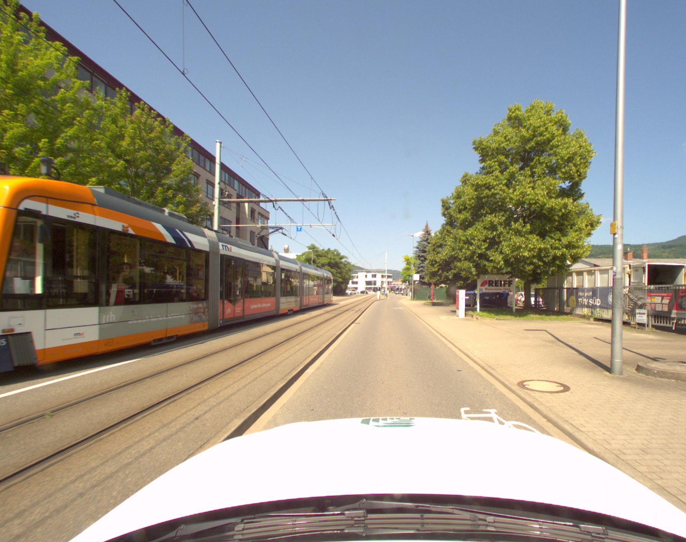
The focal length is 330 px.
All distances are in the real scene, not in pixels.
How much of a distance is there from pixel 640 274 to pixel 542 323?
4.35 meters

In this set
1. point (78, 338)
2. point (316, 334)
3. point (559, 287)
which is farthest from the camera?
point (559, 287)

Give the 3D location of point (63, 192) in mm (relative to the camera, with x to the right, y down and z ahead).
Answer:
(-4573, -1260, 6249)

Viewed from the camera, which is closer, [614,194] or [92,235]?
[614,194]

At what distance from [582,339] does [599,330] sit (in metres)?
3.04

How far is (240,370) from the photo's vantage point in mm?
5938

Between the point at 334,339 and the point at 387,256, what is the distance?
62884 millimetres

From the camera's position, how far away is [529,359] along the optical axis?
6.54 metres

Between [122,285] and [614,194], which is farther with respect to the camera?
[122,285]

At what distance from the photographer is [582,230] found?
55.1 ft

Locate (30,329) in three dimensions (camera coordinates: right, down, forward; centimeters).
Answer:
(-469, 90, 566)

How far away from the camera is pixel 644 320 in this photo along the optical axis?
11272 mm

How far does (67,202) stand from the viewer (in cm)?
626

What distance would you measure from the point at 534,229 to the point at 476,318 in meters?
5.45

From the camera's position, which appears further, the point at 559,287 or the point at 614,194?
the point at 559,287

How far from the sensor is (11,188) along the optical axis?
5.90m

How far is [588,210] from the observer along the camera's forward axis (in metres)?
18.0

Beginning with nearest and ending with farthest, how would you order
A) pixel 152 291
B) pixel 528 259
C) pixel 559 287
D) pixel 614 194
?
pixel 614 194, pixel 152 291, pixel 528 259, pixel 559 287

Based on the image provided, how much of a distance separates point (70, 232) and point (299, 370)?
5457 millimetres

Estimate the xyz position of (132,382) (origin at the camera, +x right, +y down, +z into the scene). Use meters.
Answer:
(-3.04, 1.63, 5.23)

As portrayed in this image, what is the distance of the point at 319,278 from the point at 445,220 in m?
12.9

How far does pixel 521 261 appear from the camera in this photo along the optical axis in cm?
1481

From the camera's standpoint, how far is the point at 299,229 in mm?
19990
